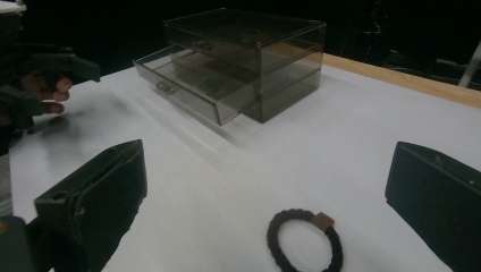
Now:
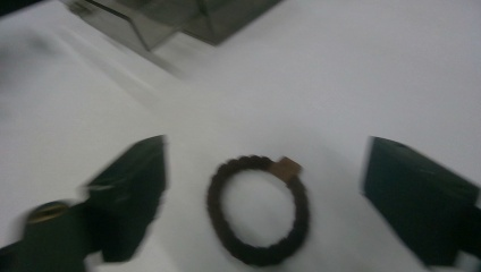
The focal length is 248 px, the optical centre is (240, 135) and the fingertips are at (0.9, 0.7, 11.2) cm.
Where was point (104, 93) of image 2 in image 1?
[177, 150]
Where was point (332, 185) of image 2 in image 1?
[358, 236]
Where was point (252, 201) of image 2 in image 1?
[300, 242]
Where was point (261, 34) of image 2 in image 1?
[296, 117]
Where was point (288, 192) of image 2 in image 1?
[325, 238]
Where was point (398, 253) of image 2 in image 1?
out of view
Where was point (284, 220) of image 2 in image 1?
[324, 257]
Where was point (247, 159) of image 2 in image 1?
[296, 211]
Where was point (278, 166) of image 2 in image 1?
[318, 218]
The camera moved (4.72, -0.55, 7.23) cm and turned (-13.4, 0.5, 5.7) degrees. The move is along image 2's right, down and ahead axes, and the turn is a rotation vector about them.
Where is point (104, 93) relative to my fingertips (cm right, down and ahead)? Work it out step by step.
In image 1: (177, 150)
Lens distortion: small
With the camera's turn undone = (177, 150) rotated by (13.4, -0.5, -5.7) degrees = (173, 98)
Parallax in x = 173 - 104 = 69 px
Pixels from centre = 173 - 240 = -67 px
Depth = (focal length * move right - pixels from centre * move ahead) / parallax = (248 * 4.72 - (-67) * 7.23) / 69 = (1170.56 - (-484.41)) / 69 = 1654.97 / 69 = 24.0 cm
Right of the camera = (x - centre x) * depth / focal length = (104 - 240) * 24.0 / 248 = -13.2 cm
Down from the camera = (y - centre y) * depth / focal length = (93 - 135) * 24.0 / 248 = -4.1 cm
Offset = (right, down, depth) - fingertips = (-13.2, -4.1, 24.0) - (0.9, 0.7, 11.2) = (-14.1, -4.8, 12.8) cm
If I closed now, would that point be between the fingertips? no
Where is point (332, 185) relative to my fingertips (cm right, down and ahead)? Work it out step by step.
In image 1: (358, 236)
Lens distortion: small
With the camera's turn undone = (358, 236) rotated by (13.4, -0.5, -5.7) degrees = (355, 162)
Parallax in x = 355 - 332 = 23 px
Pixels from centre = 355 - 240 = 115 px
Depth = (focal length * move right - pixels from centre * move ahead) / parallax = (248 * 4.72 - 115 * 7.23) / 23 = (1170.56 - 831.45) / 23 = 339.11 / 23 = 14.7 cm
Right of the camera = (x - centre x) * depth / focal length = (332 - 240) * 14.7 / 248 = 5.5 cm
Down from the camera = (y - centre y) * depth / focal length = (185 - 135) * 14.7 / 248 = 3.0 cm
Offset = (right, down, depth) - fingertips = (5.5, 3.0, 14.7) - (0.9, 0.7, 11.2) = (4.6, 2.3, 3.5) cm
If I closed now, would that point be between the fingertips? no
